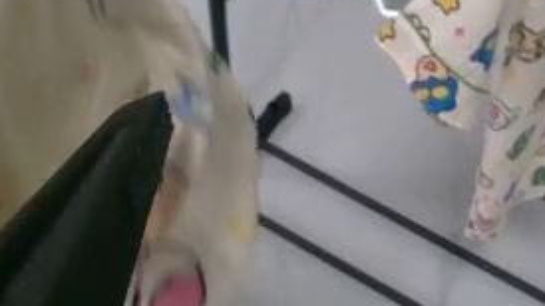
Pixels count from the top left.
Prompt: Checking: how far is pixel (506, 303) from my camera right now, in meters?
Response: Looking through the camera, pixel (506, 303) is about 1.17 m away.

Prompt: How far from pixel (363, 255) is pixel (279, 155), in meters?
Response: A straight line from pixel (279, 155) to pixel (363, 255) would be 0.27 m long.

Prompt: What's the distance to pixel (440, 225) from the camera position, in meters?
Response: The estimated depth of pixel (440, 225) from the camera is 1.26 m.

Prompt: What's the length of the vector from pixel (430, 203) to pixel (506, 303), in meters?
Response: Going straight from pixel (430, 203) to pixel (506, 303) covers 0.24 m.

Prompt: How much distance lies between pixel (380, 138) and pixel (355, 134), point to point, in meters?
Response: Measured in 3D, the distance from pixel (380, 138) to pixel (355, 134) is 0.06 m.

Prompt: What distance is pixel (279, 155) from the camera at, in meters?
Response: Measured from the camera, pixel (279, 155) is 1.34 m away.

